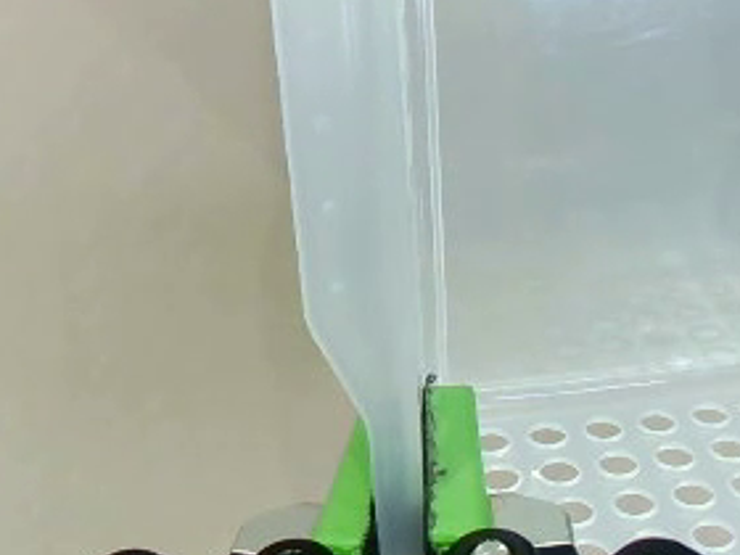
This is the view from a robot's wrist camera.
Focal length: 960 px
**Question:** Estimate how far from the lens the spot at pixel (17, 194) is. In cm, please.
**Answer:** In this image, the depth of the spot at pixel (17, 194) is roughly 23.2 centimeters.

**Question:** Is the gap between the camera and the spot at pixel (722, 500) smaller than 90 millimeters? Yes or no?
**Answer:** No.

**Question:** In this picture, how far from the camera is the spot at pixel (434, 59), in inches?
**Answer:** From the lens, the spot at pixel (434, 59) is about 7.6 inches away.

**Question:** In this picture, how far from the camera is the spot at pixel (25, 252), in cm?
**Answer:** From where the picture was taken, the spot at pixel (25, 252) is about 24.0 centimeters away.

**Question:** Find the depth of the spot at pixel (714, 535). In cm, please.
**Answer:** The spot at pixel (714, 535) appears at a camera distance of 16.9 centimeters.

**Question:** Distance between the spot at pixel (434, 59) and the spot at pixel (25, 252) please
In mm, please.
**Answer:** From the spot at pixel (434, 59) to the spot at pixel (25, 252) it is 121 millimeters.

